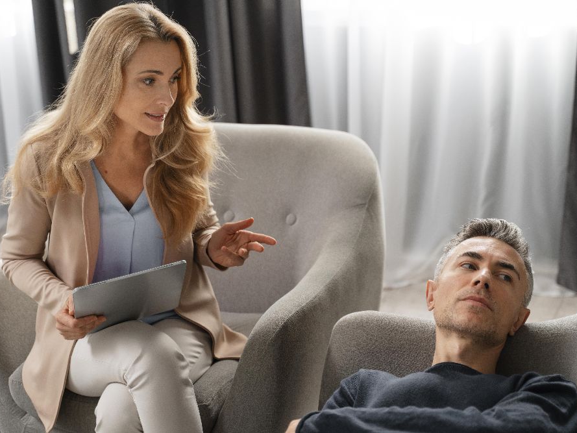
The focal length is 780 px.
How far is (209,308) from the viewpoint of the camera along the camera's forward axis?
2.00 metres

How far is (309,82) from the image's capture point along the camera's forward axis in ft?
10.5

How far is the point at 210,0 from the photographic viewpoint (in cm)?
300

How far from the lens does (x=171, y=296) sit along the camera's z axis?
5.98 feet

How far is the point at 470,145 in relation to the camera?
10.3ft

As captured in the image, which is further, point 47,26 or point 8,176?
point 47,26

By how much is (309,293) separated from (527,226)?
5.26 feet

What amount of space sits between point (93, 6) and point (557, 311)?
2.16 metres

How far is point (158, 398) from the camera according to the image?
5.39ft

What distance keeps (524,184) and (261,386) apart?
1788 mm

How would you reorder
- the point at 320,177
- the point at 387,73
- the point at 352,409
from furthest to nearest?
the point at 387,73
the point at 320,177
the point at 352,409

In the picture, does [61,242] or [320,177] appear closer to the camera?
[61,242]

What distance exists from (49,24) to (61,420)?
197cm

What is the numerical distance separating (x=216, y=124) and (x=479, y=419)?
1370 millimetres

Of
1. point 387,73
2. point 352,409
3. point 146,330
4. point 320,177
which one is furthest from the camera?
point 387,73

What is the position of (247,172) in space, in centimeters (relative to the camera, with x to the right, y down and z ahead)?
(-12, -13, 233)

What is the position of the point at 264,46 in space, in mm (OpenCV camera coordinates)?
(-95, -675, 3095)

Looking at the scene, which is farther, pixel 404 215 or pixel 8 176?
pixel 404 215

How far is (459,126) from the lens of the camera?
3.12 meters

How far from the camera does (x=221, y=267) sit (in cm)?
198

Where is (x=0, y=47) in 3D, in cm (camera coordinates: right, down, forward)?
(-134, -79, 364)

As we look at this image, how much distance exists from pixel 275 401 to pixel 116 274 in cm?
51

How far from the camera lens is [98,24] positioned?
1.82 m
